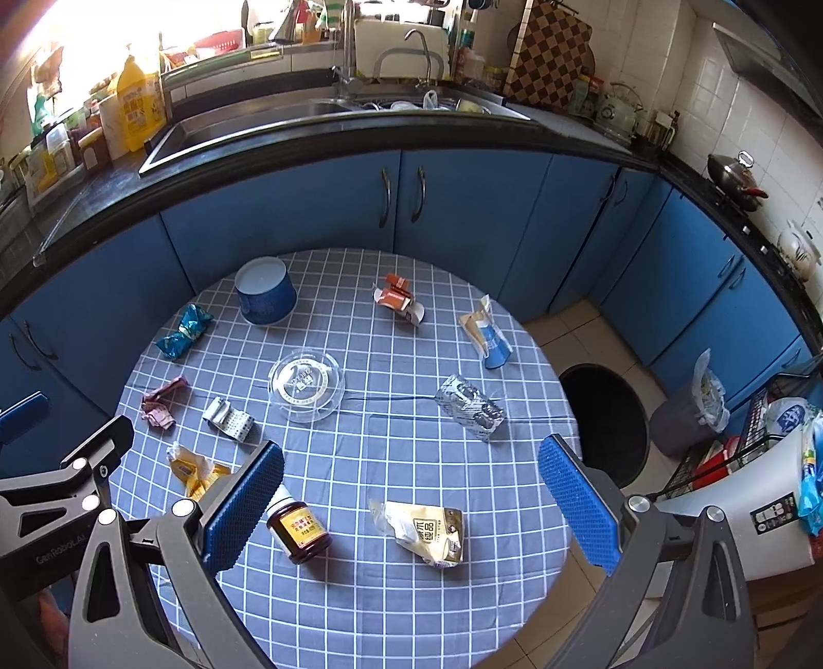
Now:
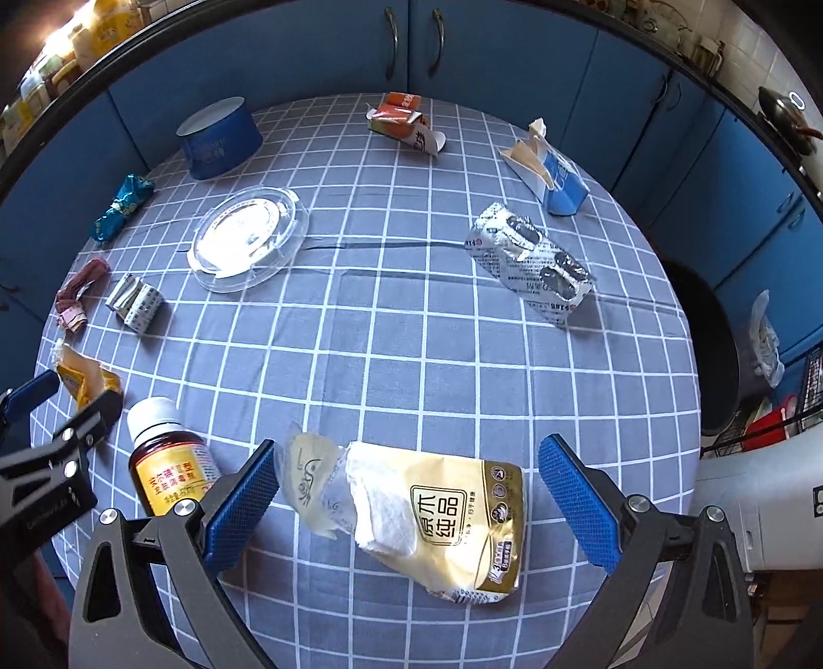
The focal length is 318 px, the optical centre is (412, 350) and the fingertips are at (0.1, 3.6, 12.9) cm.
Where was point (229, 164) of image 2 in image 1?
[277, 317]
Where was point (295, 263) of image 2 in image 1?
[341, 408]
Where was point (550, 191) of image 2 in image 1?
[485, 358]
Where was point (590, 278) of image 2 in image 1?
[501, 417]
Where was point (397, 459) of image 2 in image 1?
[406, 508]
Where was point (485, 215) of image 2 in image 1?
[445, 383]
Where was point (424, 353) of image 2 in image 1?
[414, 459]
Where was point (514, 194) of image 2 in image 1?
[465, 355]
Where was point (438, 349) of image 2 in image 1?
[421, 457]
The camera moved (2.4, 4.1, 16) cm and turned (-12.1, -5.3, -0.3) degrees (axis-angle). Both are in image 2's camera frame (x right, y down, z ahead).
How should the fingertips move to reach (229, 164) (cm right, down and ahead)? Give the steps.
Same point in image 1: (277, 317)
Lens distortion: too large to triangulate
Estimated depth: about 20.4 cm
Right of the camera: about -15.7 cm
Down from the camera: about -15.9 cm
From the fingertips = (right, down, depth) - fingertips = (-15.7, -15.9, 20.4) - (0.1, 3.6, 12.9) = (-15.8, -19.5, 7.5) cm
Would closing now pinch that exact spot? no
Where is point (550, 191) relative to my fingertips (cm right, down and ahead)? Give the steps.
Same point in image 1: (485, 358)
Lens distortion: too large to triangulate
Estimated depth: about 17.9 cm
Right of the camera: about 9.2 cm
Down from the camera: about -10.6 cm
From the fingertips = (right, down, depth) - fingertips = (9.2, -10.6, 17.9) - (0.1, 3.6, 12.9) = (9.1, -14.2, 5.0) cm
Would closing now pinch that exact spot? no
